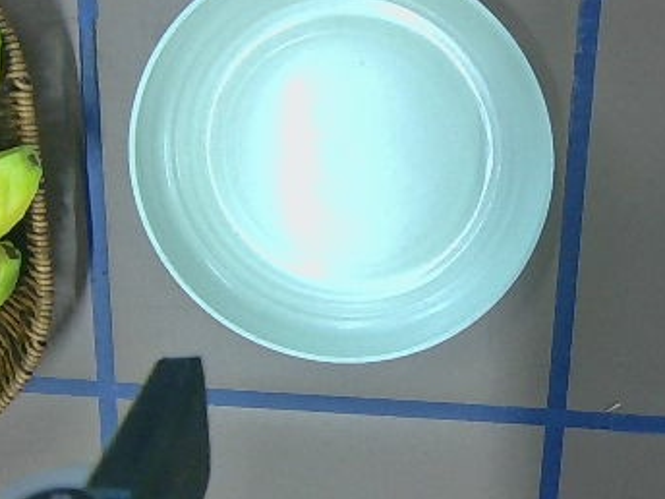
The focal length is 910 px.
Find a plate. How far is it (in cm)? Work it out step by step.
Location: (343, 153)
Opposite edges: (130, 154), (551, 154)
Apparent size = 551 - 130 = 421 px
Physical size: about 19.5 cm
Distance from the camera = focal length * physical size / apparent size = 910 * 19.5 / 421 = 42.1 cm
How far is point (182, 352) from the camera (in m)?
0.475
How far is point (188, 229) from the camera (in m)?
0.436
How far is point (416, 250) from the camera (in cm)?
44.3
